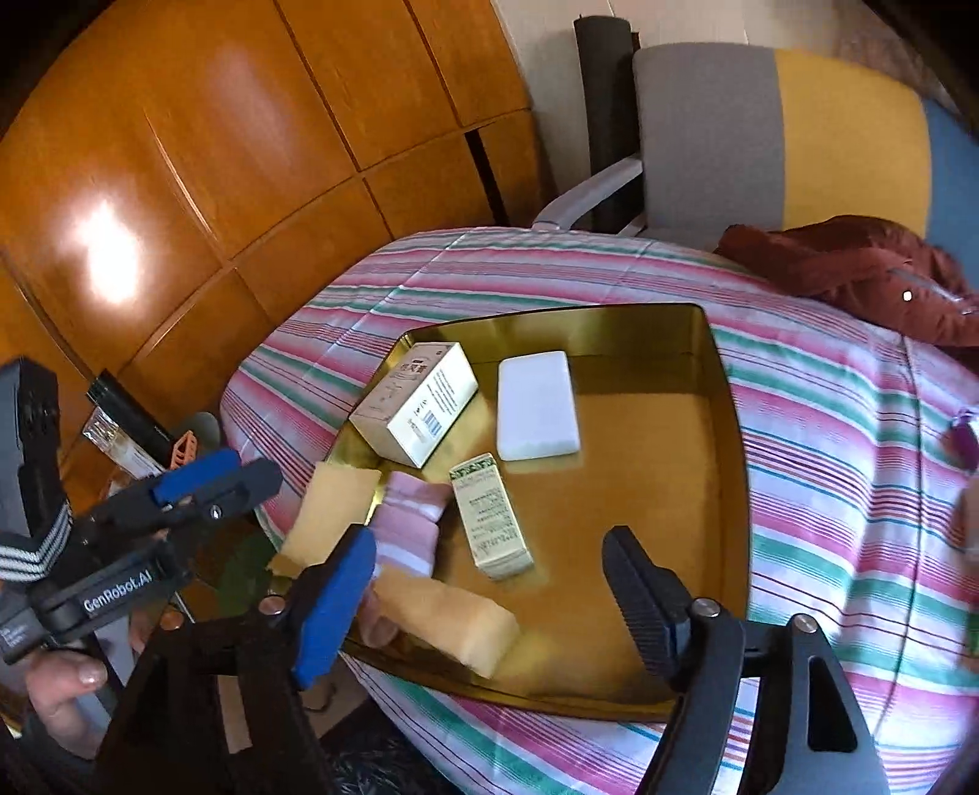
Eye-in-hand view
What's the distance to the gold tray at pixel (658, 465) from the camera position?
Approximately 23.6 cm
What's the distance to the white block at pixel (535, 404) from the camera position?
Approximately 27.7 cm
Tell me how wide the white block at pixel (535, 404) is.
Approximately 5.7 cm
